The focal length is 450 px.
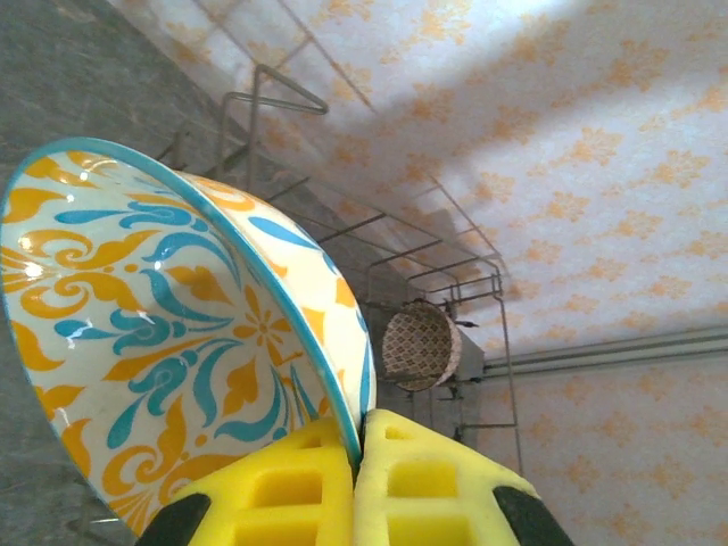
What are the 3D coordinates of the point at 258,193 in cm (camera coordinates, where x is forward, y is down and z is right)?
(57.4, -10.3, -12.8)

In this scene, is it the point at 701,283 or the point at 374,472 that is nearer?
the point at 374,472

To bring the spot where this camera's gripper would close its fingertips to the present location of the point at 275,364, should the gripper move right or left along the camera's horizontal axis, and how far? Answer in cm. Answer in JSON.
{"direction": "left", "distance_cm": 2.9}

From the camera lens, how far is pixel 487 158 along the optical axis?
543 millimetres

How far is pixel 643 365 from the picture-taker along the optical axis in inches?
29.55

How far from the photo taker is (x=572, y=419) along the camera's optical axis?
0.78 metres

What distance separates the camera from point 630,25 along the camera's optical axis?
0.40 metres

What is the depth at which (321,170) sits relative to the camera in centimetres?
61.6

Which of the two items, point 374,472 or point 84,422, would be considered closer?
point 374,472

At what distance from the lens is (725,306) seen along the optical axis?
64.9 centimetres

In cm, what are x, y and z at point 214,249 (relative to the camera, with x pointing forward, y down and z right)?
(14.4, -0.8, -4.7)

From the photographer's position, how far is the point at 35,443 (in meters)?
0.34

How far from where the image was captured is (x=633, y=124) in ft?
1.53

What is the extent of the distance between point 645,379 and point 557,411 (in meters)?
0.15

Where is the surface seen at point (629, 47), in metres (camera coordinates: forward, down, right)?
(0.409, -0.209, 0.250)

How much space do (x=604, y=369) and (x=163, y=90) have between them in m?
0.81

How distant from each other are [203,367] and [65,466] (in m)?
0.29

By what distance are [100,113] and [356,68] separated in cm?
26.9

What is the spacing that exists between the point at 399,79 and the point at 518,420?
66.0 centimetres

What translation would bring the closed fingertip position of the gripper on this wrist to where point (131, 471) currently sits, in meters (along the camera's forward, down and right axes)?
(0.048, 0.028, -0.074)

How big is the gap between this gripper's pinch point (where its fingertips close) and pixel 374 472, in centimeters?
2.6

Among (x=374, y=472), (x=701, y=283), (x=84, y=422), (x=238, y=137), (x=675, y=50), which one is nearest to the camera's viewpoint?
(x=374, y=472)

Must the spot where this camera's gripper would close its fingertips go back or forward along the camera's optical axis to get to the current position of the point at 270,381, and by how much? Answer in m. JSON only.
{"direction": "forward", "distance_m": 0.055}

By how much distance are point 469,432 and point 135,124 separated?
27.62 inches

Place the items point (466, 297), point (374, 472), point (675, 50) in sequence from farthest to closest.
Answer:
point (466, 297)
point (675, 50)
point (374, 472)

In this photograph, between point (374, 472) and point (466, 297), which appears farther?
point (466, 297)

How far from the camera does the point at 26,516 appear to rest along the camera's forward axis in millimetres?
330
